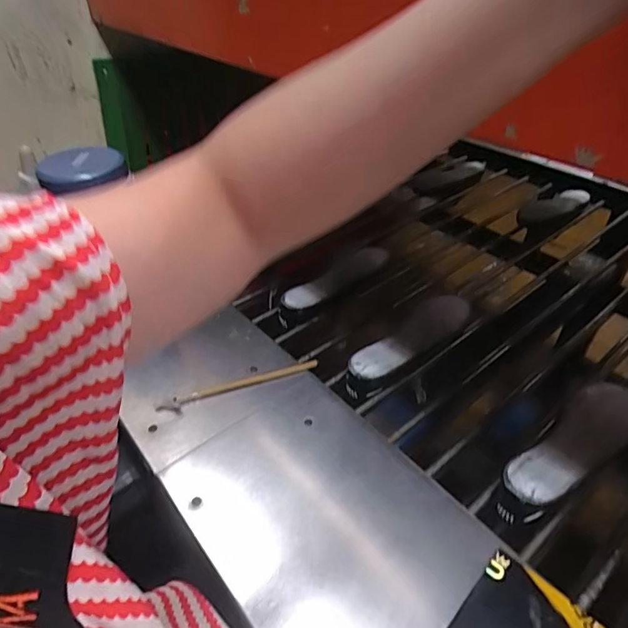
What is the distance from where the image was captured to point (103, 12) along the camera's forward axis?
2.227 ft

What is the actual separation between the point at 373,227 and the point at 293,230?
2.436 ft

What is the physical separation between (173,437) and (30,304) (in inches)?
16.54

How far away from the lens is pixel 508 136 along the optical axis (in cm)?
31.3

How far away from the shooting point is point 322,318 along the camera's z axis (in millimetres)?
807

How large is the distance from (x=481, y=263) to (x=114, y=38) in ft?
3.426

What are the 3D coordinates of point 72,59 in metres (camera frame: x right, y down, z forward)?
(-0.382, -0.403, 0.734)

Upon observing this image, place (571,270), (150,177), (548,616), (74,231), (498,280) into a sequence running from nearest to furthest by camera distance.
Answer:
(74,231) < (150,177) < (548,616) < (571,270) < (498,280)

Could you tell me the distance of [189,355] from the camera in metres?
0.673

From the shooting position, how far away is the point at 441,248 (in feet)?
3.726

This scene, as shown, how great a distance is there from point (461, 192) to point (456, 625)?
3.319ft

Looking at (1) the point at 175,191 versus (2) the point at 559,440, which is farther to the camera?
(2) the point at 559,440

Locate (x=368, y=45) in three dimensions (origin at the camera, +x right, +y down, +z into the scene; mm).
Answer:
(28, -139, 241)

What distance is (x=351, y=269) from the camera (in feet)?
2.966

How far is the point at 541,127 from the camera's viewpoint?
31.0 cm

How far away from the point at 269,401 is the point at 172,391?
0.138 metres

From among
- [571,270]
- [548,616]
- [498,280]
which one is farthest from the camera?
[498,280]

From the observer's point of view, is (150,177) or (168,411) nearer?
(150,177)

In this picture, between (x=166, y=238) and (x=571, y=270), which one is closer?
(x=166, y=238)

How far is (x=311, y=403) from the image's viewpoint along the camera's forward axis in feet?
1.994

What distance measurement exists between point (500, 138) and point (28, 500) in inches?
13.71

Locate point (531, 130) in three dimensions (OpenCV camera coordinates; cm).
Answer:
(14.7, -12.4, 31.4)

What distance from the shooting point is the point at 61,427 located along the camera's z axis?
24.8 cm
